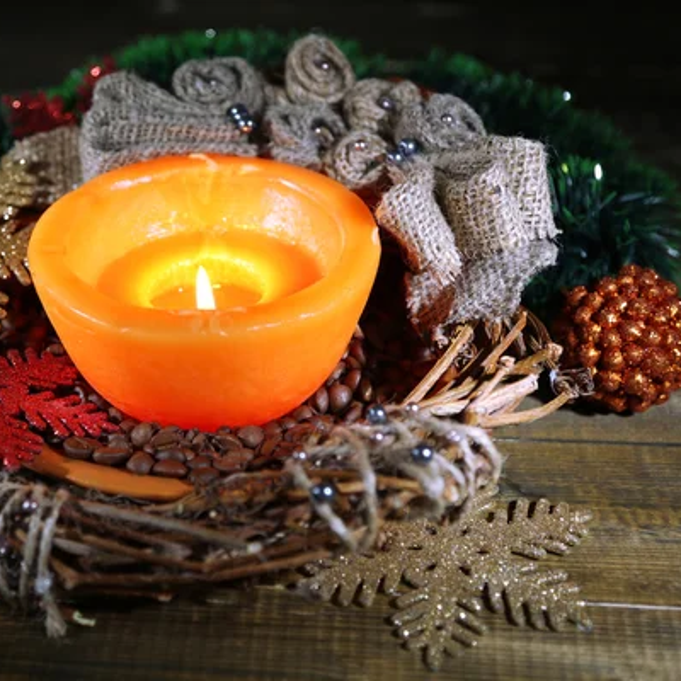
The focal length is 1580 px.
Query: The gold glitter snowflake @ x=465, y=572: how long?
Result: The real-world length of the gold glitter snowflake @ x=465, y=572 comes to approximately 8.6 cm.
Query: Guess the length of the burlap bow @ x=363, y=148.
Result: End to end, the burlap bow @ x=363, y=148 spans about 16.3 cm.
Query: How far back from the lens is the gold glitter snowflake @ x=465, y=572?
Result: The depth at the gold glitter snowflake @ x=465, y=572 is 48.0 cm.
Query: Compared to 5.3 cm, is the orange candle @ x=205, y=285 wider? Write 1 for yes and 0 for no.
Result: 1
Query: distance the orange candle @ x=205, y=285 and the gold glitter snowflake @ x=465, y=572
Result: The 3D distance between the orange candle @ x=205, y=285 and the gold glitter snowflake @ x=465, y=572 comes to 12.4 cm.
